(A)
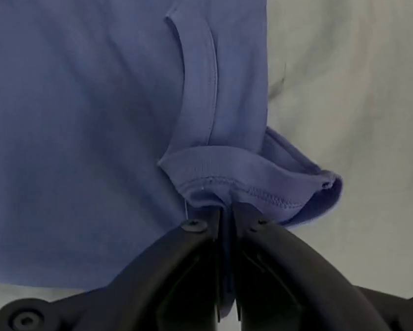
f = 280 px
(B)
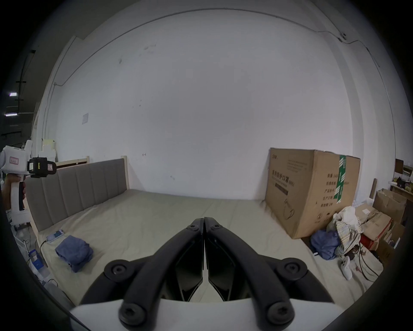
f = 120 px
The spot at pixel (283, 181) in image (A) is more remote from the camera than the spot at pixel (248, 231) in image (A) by 32 millimetres.
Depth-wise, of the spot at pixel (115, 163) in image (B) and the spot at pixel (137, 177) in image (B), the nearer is the spot at pixel (115, 163) in image (B).
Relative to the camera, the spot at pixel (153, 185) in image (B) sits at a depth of 1223 millimetres.
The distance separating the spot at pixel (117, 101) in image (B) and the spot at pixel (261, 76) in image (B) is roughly 1695 millimetres.
